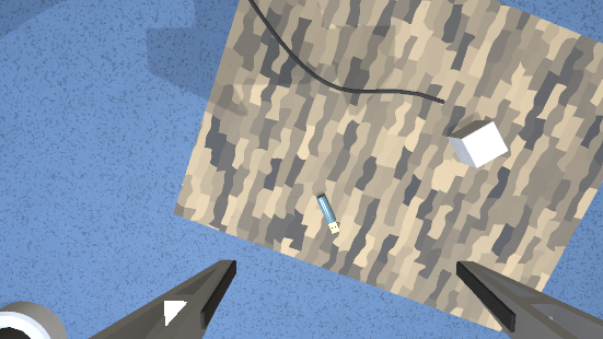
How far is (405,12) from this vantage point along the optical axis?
0.270 meters

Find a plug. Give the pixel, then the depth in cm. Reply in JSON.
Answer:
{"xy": [327, 212], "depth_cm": 29.8}

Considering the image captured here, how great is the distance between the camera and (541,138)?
0.285 meters

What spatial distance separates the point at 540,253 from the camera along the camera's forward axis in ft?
1.006

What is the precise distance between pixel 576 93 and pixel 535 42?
66 millimetres

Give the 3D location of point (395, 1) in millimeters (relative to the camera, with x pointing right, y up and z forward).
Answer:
(90, 159, 269)

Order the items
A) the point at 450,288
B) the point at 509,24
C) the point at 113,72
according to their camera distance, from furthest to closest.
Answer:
the point at 450,288, the point at 113,72, the point at 509,24

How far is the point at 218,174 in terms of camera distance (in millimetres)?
311

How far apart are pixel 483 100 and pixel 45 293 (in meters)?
0.520

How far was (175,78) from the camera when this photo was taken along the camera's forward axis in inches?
11.61

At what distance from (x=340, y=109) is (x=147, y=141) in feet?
0.665

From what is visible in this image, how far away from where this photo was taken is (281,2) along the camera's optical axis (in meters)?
0.275

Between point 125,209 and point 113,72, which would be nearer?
point 113,72

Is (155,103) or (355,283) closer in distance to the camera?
(155,103)

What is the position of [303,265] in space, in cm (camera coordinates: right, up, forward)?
(0.3, -10.5, 32.5)

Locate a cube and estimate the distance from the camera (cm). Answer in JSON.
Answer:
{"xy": [477, 143], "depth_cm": 25.9}

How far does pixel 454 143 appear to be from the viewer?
0.922ft

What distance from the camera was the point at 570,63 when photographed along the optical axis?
0.886 feet

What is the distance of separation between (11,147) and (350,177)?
0.357 meters
